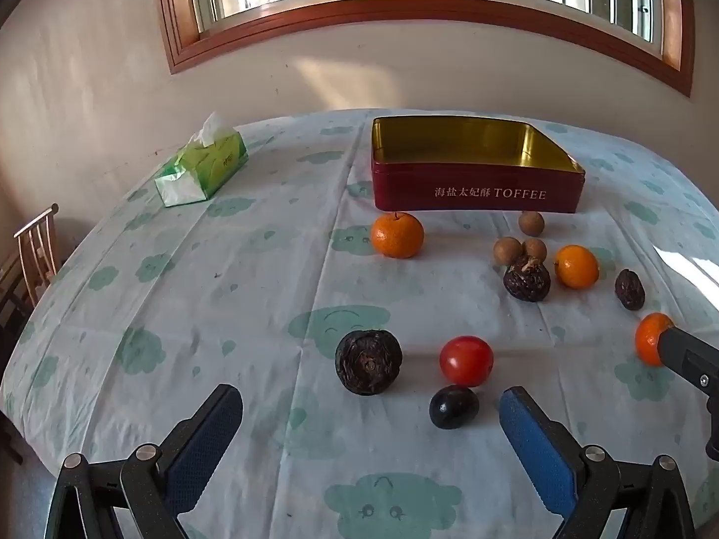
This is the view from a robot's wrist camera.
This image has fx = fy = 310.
With x growing to the right, is centre_x minus the green tissue pack's x greater than zero?
Answer:
Yes.
If someone assumed the dark wrinkled fruit at (366, 356) was exactly as large as the green tissue pack, would they underestimate or overestimate the size of the dark wrinkled fruit at (366, 356)?
Answer:
Overestimate.
If a list named the green tissue pack as the bulky one and the dark wrinkled fruit at (366, 356) as the compact one, would the list contain an error?
Answer:
No.
Turn the picture a quarter turn counterclockwise: would the green tissue pack be above or below the dark wrinkled fruit at (366, 356)?
Answer:
Below.
Suppose a depth sensor's output is colored so far things are bright and near things are dark. Which of the green tissue pack or the red cherry tomato at (466, 356) shows up brighter?
Answer:
The green tissue pack.
